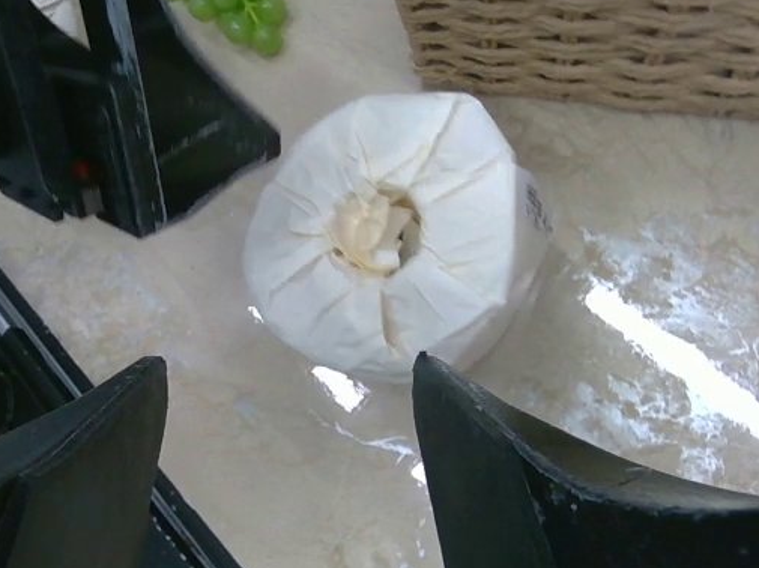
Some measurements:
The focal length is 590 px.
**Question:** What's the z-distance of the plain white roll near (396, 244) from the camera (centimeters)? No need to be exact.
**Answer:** 23 cm.

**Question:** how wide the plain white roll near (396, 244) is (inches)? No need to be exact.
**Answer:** 4 in.

